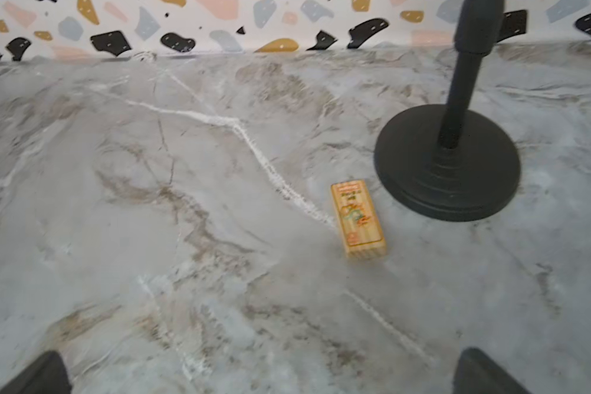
the black stand at <445, 158> L-R distance from jaws (centimetres)	right 15.1
the black stand at <445, 158> forward offset from fingertips along the gripper's axis (centimetres)	21.8
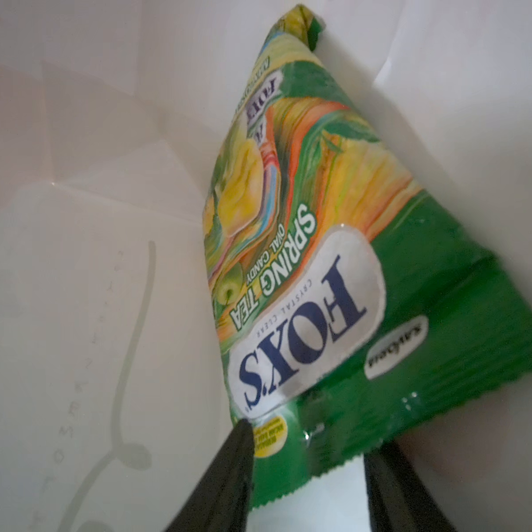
the green packet L-R distance from jaws (centimetres)	right 1.9
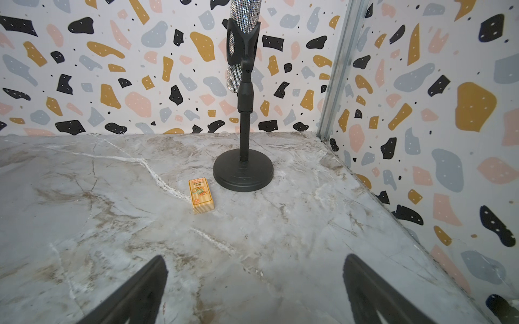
the black stand at <242, 168> L-R distance from jaws (centimetres)	left 2.0
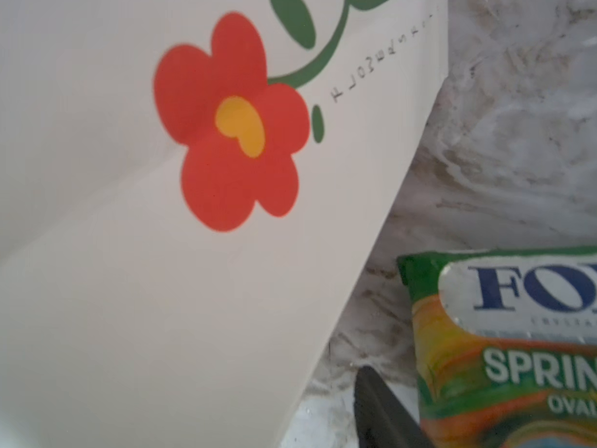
the packet L-R distance from jaws (centimetres)	right 11.3
